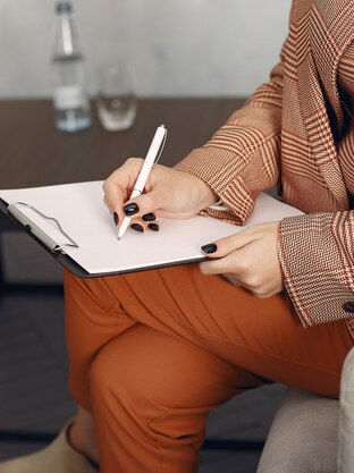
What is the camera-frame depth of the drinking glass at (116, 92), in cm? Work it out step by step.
Opposite edges: (111, 62), (120, 131)
Actual size across the line of sight ≈ 15.2 cm
Size in the image = √((120 - 111)² + (131 - 62)²) = 70 px
Focal length ≈ 930 px
Depth = focal length · actual size / size in the image = 930 · 15.2 / 70 = 201.9 cm
